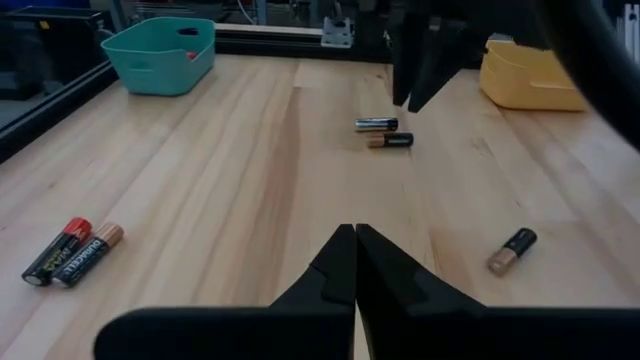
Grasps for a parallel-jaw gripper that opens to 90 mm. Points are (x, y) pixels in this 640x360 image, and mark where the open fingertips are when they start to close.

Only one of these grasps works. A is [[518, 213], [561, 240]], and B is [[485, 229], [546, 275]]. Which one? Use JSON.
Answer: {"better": "B", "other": "misses"}

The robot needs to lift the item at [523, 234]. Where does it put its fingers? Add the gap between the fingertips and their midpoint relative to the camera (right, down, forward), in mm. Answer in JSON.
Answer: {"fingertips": [[488, 239], [533, 270]], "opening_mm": 35, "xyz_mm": [139, 53, 237]}

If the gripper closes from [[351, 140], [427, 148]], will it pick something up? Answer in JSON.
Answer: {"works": true}

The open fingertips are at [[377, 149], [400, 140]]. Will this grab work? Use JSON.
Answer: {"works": false, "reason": "slips"}

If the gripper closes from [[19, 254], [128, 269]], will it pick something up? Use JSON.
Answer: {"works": true}

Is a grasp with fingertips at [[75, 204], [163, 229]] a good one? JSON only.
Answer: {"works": false, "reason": "misses"}

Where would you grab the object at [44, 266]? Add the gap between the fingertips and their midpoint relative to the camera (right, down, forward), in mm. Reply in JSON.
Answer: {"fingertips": [[40, 249], [120, 260]], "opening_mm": 59, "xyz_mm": [-167, 50, 221]}

